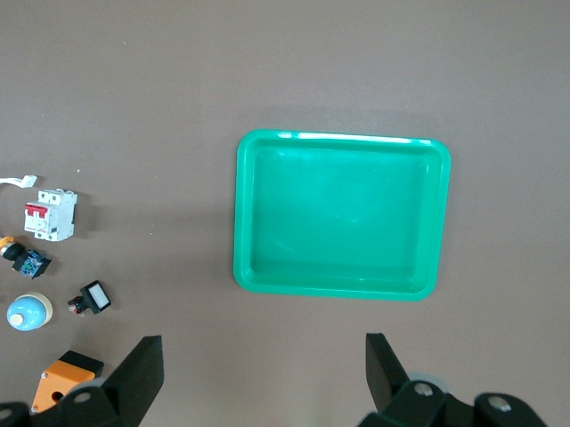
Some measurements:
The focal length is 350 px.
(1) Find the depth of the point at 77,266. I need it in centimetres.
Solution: The camera is 59.6 cm from the point at 77,266.
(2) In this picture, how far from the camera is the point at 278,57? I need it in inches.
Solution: I'd say 21.1 in.
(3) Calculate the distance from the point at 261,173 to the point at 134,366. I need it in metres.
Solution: I get 0.459 m.
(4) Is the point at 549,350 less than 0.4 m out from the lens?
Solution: No
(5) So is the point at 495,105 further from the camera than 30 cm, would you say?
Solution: Yes
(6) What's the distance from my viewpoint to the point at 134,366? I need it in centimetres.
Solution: Maybe 12.3 cm.
